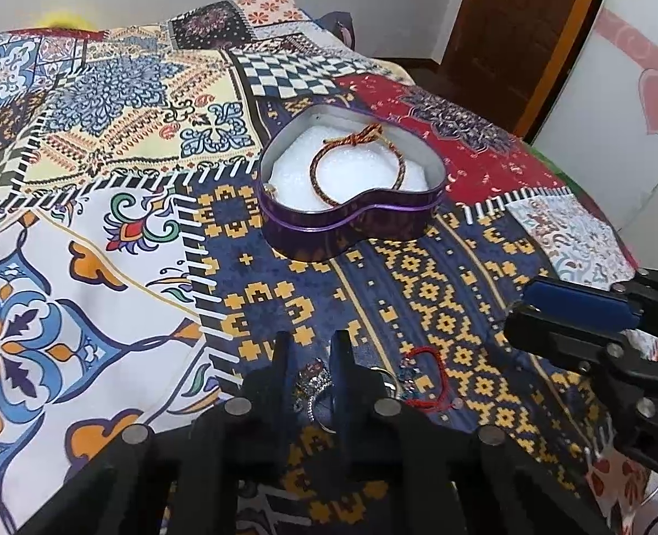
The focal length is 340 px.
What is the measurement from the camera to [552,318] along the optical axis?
4.25 inches

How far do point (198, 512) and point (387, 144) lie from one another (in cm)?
19.2

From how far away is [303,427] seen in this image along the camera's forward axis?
0.391ft

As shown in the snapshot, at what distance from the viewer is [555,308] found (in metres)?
0.13

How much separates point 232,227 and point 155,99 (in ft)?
0.46

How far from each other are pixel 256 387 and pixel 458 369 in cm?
9.5

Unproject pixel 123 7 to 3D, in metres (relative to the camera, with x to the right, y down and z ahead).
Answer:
(-0.737, -0.937, 0.778)

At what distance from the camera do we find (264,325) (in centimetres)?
14.5

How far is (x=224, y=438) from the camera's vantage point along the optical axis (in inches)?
2.66

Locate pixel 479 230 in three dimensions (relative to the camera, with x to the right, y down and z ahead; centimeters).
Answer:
(9.1, -2.2, 18.9)

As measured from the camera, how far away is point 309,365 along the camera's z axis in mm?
137

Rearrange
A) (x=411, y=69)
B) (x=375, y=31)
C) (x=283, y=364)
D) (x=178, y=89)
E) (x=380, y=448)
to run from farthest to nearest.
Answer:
(x=411, y=69)
(x=375, y=31)
(x=178, y=89)
(x=283, y=364)
(x=380, y=448)

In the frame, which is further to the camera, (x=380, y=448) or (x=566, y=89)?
(x=566, y=89)

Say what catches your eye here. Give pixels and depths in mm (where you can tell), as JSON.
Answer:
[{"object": "braided cord bracelet", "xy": [358, 166]}, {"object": "purple heart-shaped tin", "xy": [358, 224], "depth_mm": 164}, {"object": "red cord bracelet", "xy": [430, 375]}]

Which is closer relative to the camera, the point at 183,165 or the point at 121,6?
the point at 183,165

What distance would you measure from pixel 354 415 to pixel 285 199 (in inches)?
4.49

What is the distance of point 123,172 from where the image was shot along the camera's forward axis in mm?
172

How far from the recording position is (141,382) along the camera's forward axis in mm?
109
